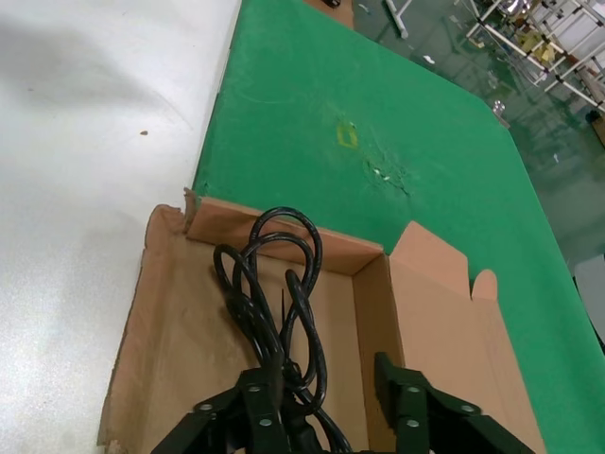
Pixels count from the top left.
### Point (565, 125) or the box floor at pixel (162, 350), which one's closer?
The box floor at pixel (162, 350), it seems.

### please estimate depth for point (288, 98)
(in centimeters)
Somewhere near 48.3cm.

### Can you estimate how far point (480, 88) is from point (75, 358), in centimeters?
My estimate is 371.6cm.

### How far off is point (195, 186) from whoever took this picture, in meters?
Looks like 0.351m.

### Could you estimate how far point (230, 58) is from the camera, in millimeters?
The camera is 472mm from point (230, 58).

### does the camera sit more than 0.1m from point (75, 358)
yep

